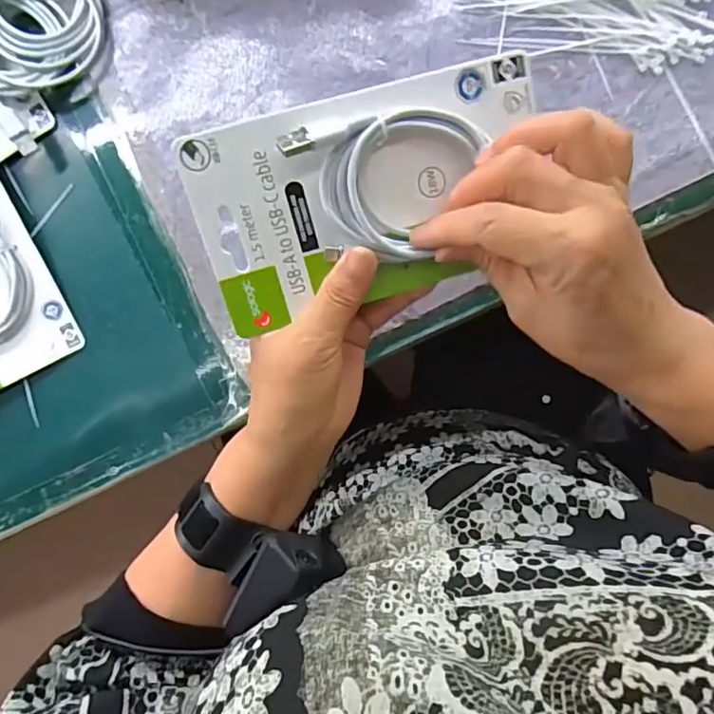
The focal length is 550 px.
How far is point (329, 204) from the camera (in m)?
0.27
